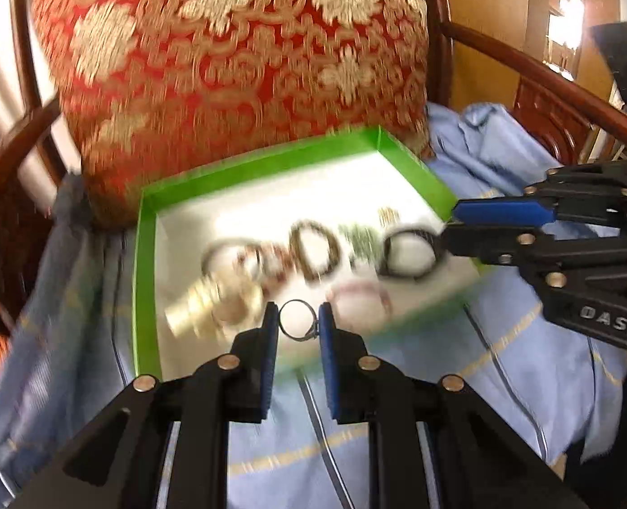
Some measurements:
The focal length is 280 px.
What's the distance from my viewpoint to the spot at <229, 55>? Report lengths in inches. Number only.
7.1
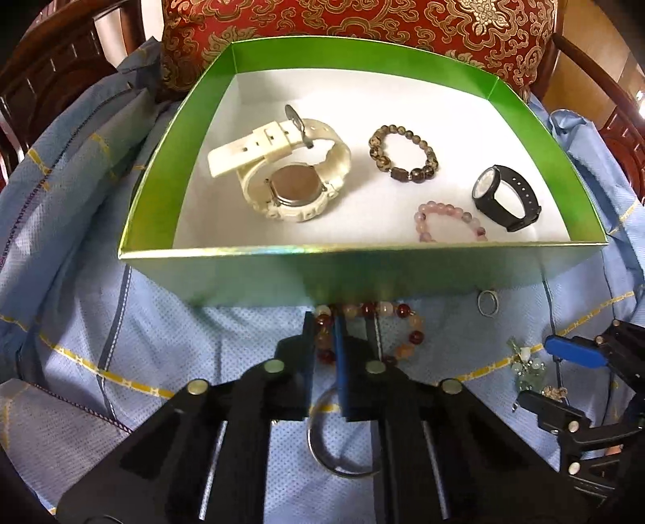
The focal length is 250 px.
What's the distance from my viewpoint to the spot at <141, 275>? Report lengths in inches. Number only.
5.0
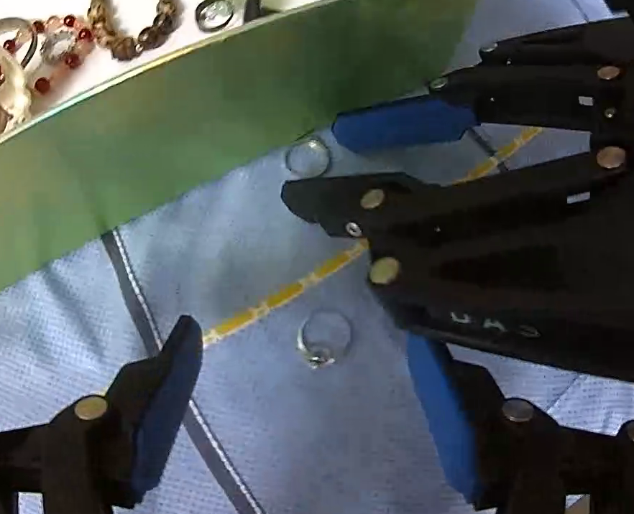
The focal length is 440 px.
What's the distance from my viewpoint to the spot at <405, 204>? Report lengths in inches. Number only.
4.2
